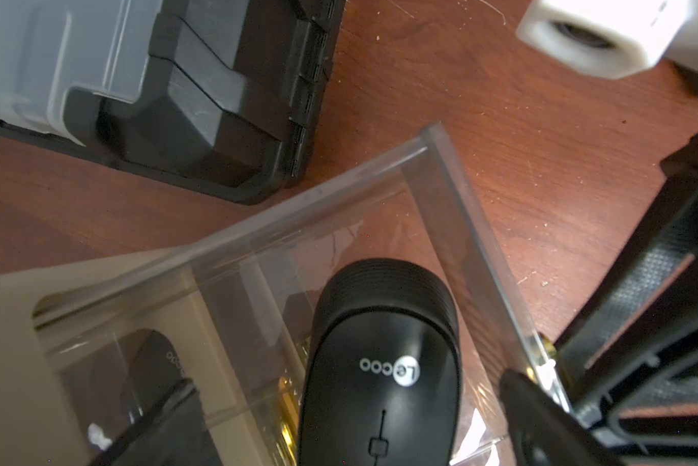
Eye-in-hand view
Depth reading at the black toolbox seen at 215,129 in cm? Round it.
15 centimeters.
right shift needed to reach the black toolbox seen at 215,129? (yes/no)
No.
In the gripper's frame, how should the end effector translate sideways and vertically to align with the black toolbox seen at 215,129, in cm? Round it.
Left 6 centimeters, up 4 centimeters.
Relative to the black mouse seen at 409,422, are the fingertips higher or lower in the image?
Higher.
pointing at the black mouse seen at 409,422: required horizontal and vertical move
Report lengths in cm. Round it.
Right 2 centimeters, down 3 centimeters.
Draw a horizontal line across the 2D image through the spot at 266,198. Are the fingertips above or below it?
Below.
